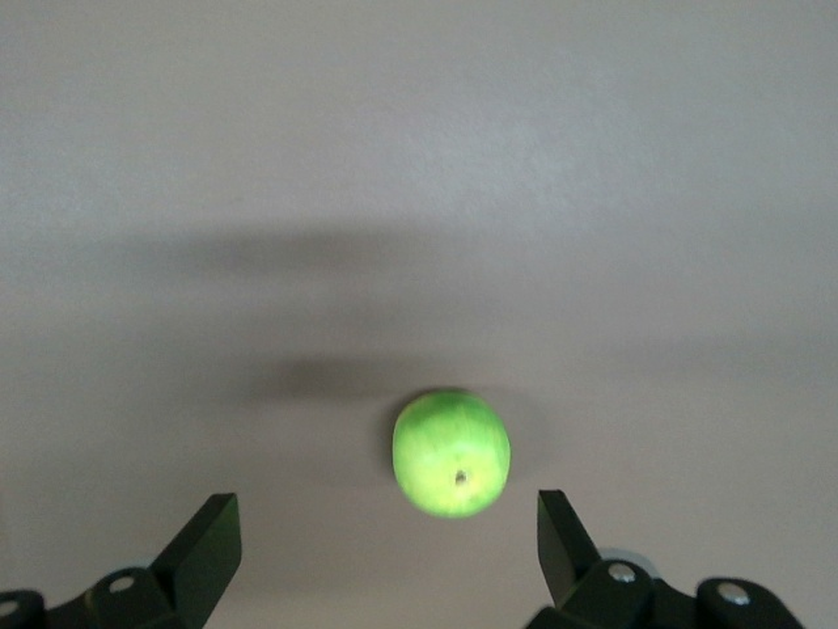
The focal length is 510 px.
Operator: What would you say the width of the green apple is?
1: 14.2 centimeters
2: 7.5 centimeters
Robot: 2
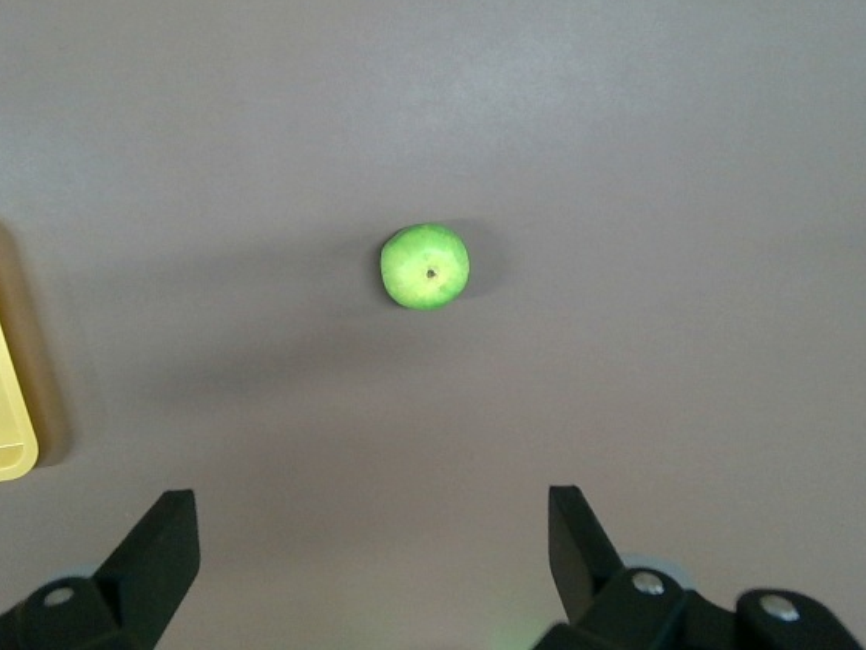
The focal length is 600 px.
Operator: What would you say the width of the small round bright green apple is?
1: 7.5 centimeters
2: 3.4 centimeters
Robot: 1
